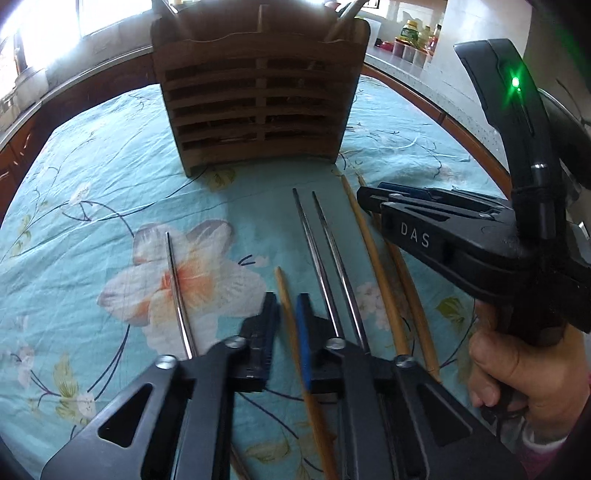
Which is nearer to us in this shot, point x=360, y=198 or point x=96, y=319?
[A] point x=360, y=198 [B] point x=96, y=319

B

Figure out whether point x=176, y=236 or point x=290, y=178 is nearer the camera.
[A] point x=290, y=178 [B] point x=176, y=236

B

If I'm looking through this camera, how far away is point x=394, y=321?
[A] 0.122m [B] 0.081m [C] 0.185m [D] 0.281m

A

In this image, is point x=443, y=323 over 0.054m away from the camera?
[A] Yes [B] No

A

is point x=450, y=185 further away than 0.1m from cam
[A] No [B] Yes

B

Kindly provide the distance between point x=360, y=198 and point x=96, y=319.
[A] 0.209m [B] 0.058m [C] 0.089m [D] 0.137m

A

